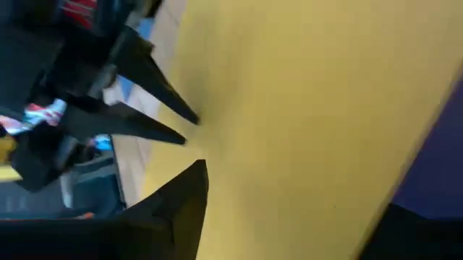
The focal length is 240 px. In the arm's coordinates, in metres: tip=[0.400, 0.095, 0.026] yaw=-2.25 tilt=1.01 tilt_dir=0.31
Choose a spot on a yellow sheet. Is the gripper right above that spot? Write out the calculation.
Yellow sheet: pixel (312, 79)
Going straight down, the gripper lands at: (288, 169)
Gap right in the picture ≈ 0.018 m
Gap up in the picture ≈ 0.045 m
Picture right, in the arm's axes = (cos(yaw), sin(yaw)) = (cos(-2.25), sin(-2.25)) = (-0.628, -0.778)
Picture up, in the arm's axes = (-sin(yaw), cos(yaw)) = (0.778, -0.628)
Move = gap right × picture right + gap up × picture up = 0.018 × (-0.628, -0.778) + 0.045 × (0.778, -0.628) = (0.024, -0.042) m
New position = tip + move = (0.400, 0.095) + (0.024, -0.042) = (0.424, 0.053) m
Length of the move = √(0.024² + (-0.042)²) = 0.048 m
Lined up (within 0.02 m)? 0.048 ≥ 0.02, so no
